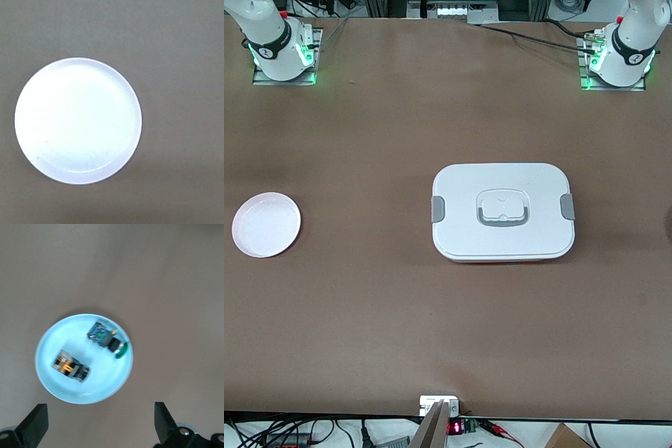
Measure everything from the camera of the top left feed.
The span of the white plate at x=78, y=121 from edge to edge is 18.6 centimeters.
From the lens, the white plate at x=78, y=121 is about 57.0 centimeters away.
